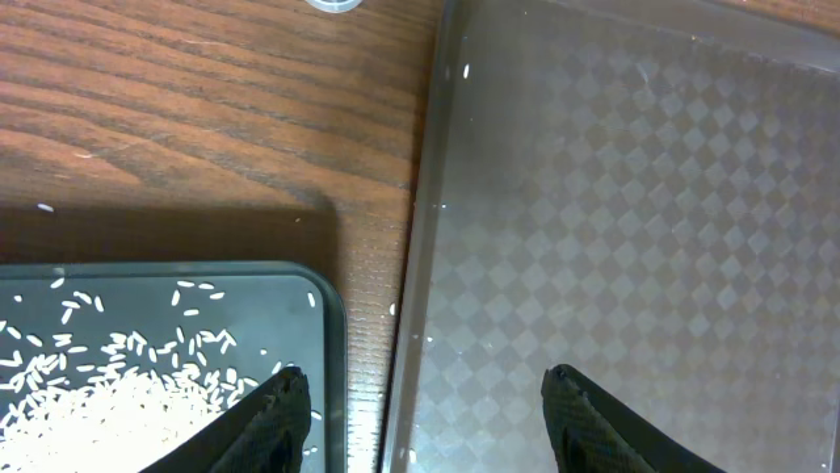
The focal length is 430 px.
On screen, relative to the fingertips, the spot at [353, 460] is lower.
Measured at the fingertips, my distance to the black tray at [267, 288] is 12.7cm.
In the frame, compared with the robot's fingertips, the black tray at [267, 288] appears higher.
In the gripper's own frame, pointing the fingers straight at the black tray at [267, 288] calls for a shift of 7.3cm left and 3.7cm down.
